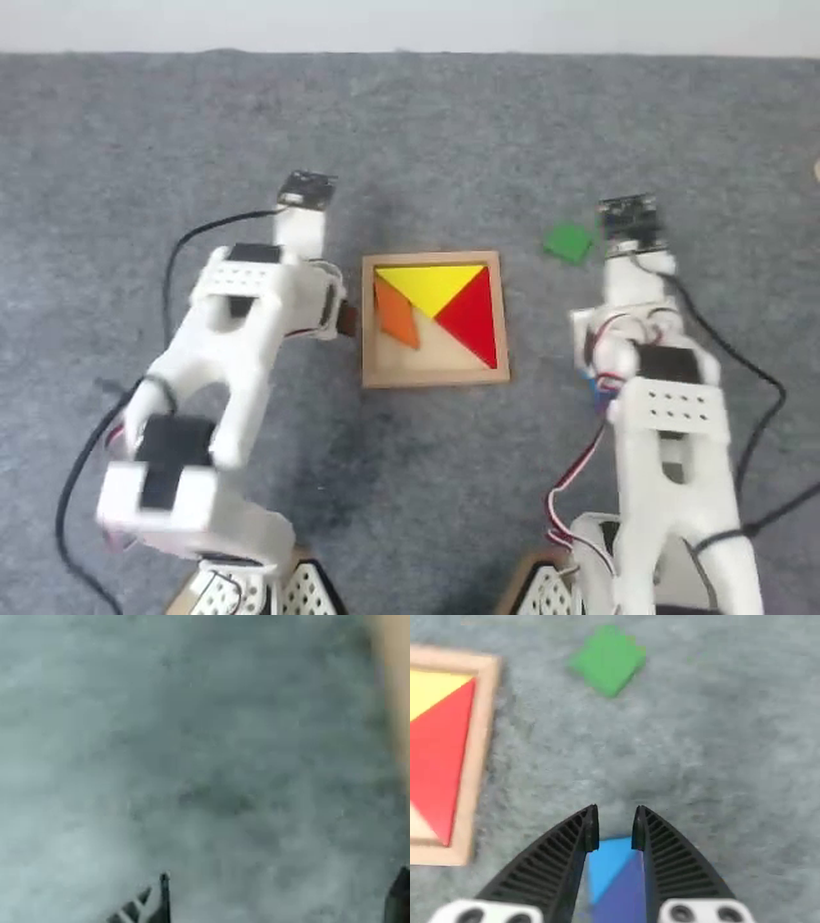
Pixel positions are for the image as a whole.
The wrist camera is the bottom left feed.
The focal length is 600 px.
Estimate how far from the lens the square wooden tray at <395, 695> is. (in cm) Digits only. 11.3
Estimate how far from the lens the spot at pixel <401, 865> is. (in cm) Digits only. 12.6
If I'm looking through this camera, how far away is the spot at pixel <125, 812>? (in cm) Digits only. 12.5
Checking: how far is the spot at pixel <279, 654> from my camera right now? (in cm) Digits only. 11.8
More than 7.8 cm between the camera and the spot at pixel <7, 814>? Yep
